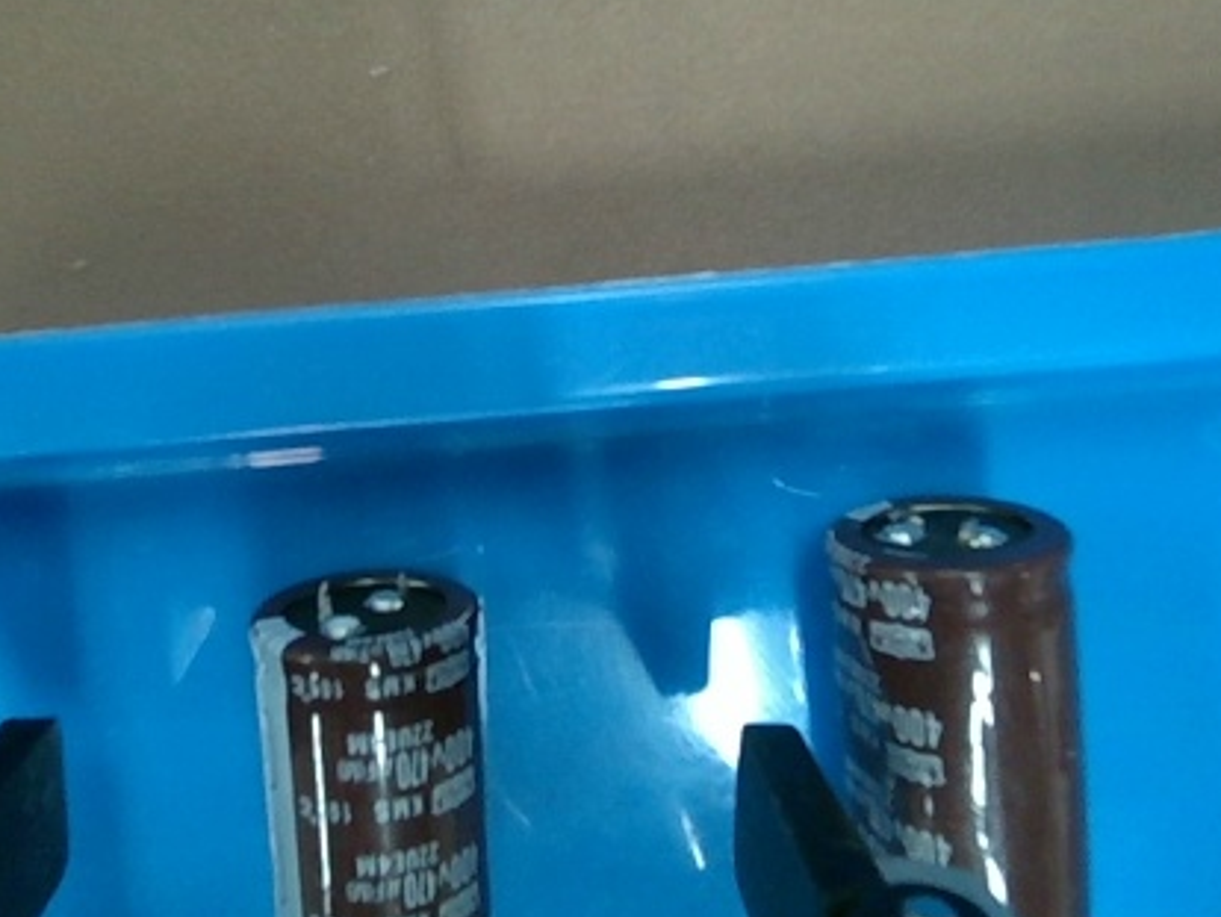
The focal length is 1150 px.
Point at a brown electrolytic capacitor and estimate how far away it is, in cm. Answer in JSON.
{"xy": [957, 659], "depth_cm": 13.9}
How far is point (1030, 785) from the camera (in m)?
0.140
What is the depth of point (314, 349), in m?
0.127
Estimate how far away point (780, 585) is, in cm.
16.5
